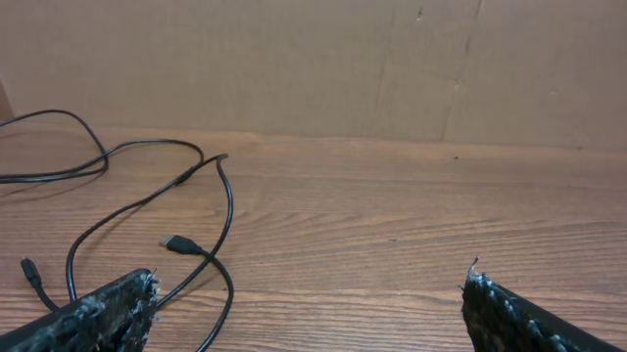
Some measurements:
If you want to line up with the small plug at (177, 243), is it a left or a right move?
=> left
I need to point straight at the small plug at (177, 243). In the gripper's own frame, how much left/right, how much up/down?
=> left 143 millimetres and down 137 millimetres
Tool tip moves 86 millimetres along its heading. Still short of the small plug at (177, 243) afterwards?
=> yes
